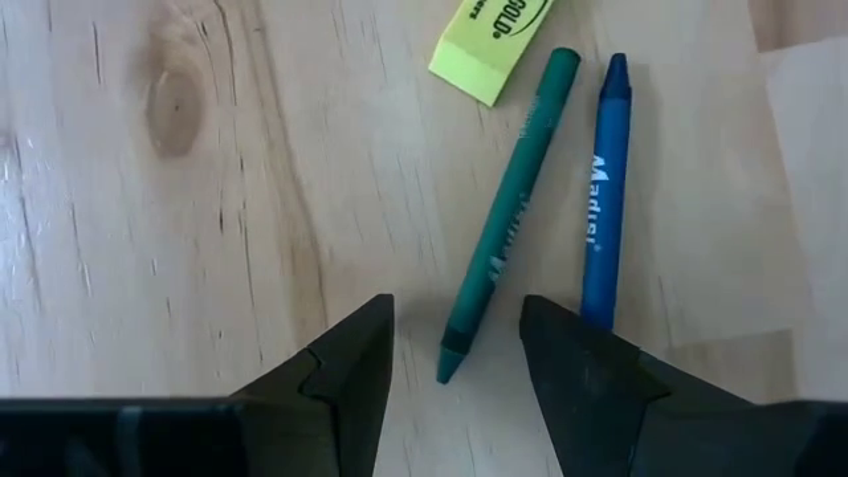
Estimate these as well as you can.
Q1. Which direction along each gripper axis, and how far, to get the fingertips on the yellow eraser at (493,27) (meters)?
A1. Move 0.006 m to the right, 0.069 m up and 0.022 m forward.

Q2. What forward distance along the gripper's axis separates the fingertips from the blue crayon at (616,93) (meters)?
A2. The blue crayon at (616,93) is 0.012 m ahead.

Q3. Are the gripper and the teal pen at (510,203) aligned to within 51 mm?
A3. Yes

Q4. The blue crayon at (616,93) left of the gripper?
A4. No

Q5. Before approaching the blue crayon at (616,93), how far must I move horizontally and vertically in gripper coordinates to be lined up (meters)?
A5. The in-plane displacement from the gripper axis to the blue crayon at (616,93) amounts to 0.035 m to the right and 0.054 m up.

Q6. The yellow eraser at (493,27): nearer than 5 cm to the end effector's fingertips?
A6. No

